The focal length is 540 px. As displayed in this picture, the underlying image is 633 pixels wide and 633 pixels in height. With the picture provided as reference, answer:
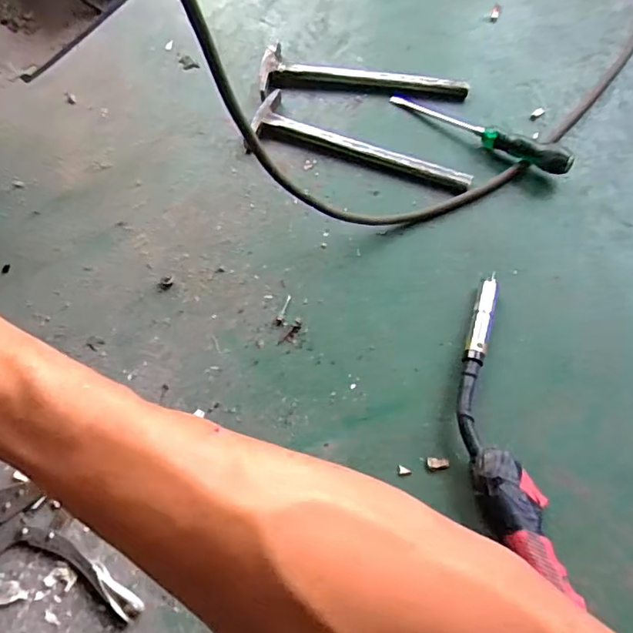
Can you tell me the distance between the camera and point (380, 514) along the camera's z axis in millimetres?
197

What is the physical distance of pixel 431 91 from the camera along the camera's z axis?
0.794 m

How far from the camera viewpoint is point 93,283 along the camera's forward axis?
69.0 centimetres

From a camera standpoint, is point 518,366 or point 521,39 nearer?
point 518,366

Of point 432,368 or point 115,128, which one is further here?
point 115,128

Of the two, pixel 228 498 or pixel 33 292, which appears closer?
pixel 228 498

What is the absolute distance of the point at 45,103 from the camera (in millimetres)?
835

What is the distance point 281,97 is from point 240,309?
0.351 metres

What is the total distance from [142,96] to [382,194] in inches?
16.30

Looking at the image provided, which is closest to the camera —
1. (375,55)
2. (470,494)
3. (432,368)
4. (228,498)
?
(228,498)

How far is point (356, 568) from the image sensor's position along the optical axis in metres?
0.187

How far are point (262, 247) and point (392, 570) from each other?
549 mm

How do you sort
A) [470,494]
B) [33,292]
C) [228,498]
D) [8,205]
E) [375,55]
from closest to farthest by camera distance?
[228,498] < [470,494] < [33,292] < [8,205] < [375,55]

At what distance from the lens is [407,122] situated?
0.789m

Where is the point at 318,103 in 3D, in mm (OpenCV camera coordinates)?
(3, -318, 800)

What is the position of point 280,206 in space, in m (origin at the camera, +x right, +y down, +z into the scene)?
(-0.048, -0.148, 0.721)

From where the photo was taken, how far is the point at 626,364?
0.615 metres

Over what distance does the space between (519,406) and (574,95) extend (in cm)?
49.9

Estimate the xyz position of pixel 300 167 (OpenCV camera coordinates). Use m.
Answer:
(-0.022, -0.209, 0.750)

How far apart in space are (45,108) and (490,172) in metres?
0.679

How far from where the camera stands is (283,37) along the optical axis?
2.857ft

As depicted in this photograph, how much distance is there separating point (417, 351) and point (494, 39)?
1.879ft

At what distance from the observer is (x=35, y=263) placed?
0.704m
